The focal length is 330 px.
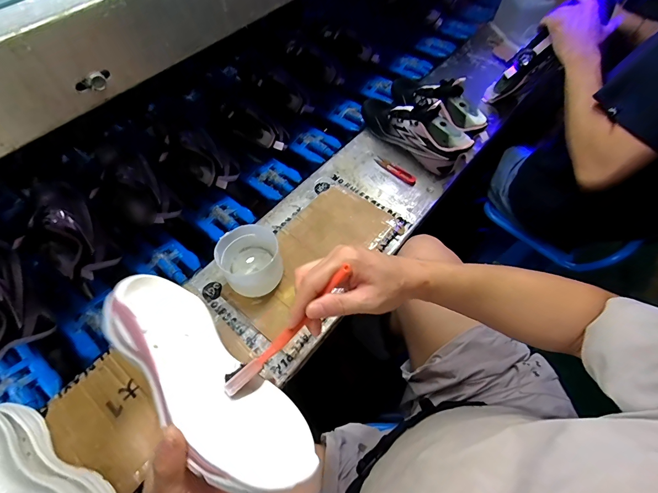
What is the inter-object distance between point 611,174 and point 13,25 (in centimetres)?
77.7

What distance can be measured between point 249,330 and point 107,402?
0.212 m

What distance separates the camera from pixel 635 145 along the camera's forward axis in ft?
1.595

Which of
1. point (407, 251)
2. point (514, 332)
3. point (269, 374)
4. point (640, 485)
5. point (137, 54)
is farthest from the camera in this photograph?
point (407, 251)

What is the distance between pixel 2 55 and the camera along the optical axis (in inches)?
10.05

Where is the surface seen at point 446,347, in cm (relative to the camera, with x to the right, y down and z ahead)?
(18.7, 16.1, 52.3)

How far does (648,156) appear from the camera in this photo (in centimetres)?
49.3

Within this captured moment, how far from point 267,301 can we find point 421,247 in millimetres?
289

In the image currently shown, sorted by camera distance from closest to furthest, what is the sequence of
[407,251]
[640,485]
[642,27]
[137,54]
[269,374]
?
[640,485] → [137,54] → [269,374] → [407,251] → [642,27]

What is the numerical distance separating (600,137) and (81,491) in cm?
84.6

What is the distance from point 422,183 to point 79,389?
0.672 metres

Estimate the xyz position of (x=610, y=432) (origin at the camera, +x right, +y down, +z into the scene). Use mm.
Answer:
(210, 139, 244)

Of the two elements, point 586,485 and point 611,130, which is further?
point 611,130

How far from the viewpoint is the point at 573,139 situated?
0.536m

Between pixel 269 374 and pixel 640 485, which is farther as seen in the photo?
pixel 269 374

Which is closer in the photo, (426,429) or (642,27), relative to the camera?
(426,429)

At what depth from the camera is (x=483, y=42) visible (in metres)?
0.912

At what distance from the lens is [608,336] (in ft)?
1.025

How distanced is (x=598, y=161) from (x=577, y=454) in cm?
49.1

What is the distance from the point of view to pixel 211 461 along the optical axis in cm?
25.1

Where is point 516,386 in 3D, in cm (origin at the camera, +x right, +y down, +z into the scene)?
(27.2, 20.3, 47.6)

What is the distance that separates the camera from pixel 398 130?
676mm

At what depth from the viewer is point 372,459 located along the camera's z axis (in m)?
0.413
